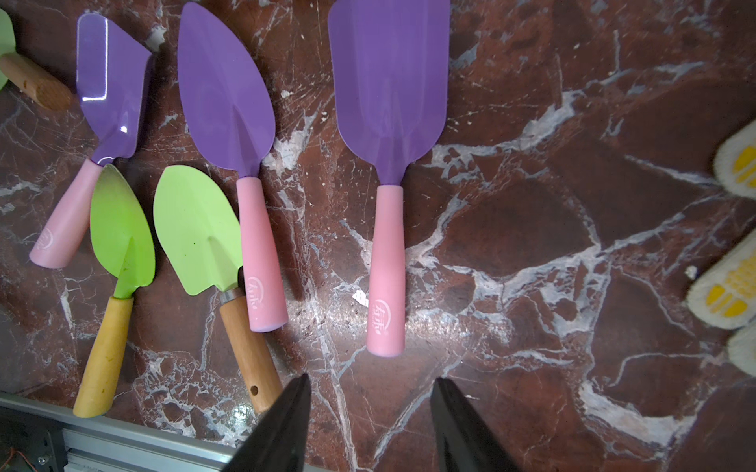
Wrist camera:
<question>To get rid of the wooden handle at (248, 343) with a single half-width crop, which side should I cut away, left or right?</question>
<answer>left</answer>
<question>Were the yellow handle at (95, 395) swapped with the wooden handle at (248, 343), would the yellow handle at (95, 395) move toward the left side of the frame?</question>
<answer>no</answer>
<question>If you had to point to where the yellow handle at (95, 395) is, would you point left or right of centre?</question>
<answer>left</answer>
